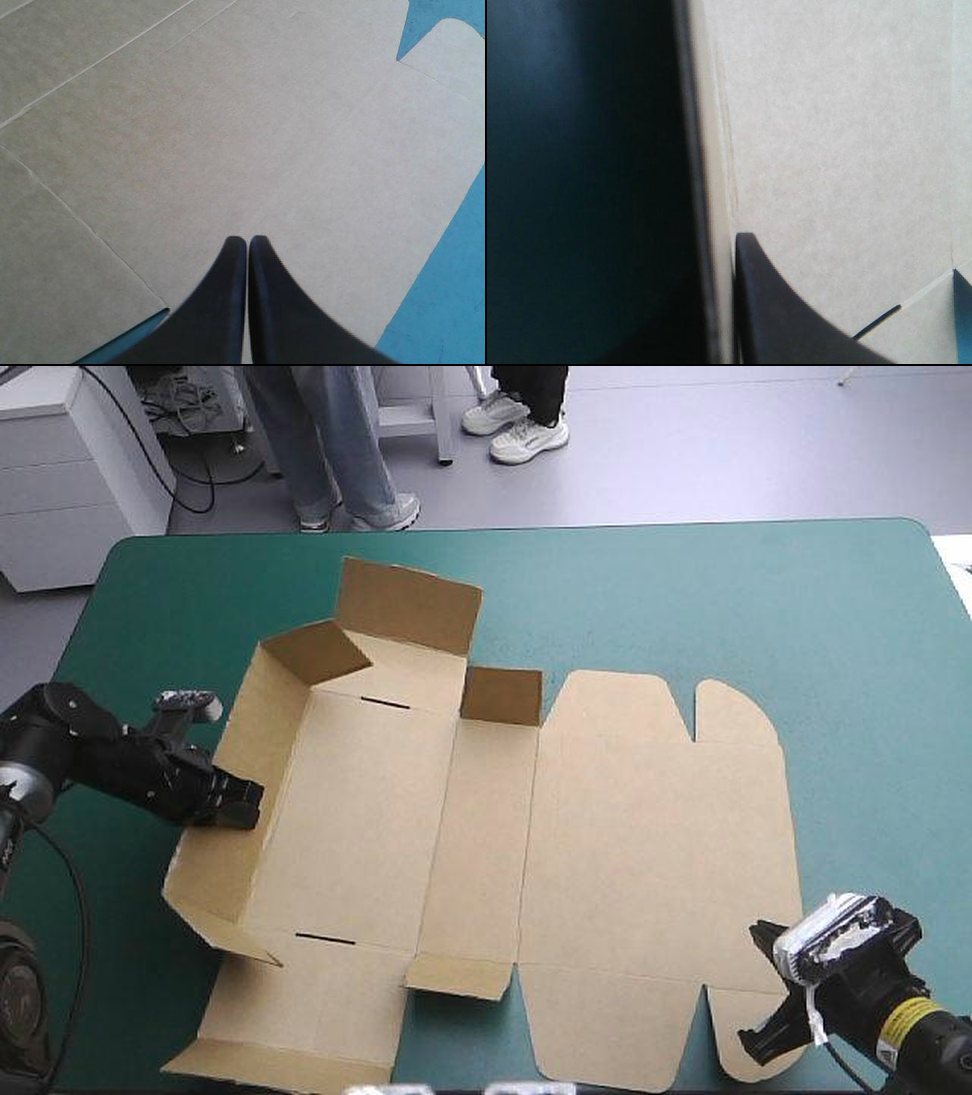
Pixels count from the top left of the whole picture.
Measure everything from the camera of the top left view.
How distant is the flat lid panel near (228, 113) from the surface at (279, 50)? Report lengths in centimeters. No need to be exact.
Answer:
9 centimeters
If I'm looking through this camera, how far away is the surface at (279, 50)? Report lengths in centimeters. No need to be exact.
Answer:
33 centimeters
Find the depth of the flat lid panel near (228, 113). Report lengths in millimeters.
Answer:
293 millimeters
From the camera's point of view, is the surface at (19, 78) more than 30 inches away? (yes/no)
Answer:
no
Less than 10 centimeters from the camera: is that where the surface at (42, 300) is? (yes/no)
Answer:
no
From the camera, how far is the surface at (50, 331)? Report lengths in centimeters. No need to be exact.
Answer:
21 centimeters
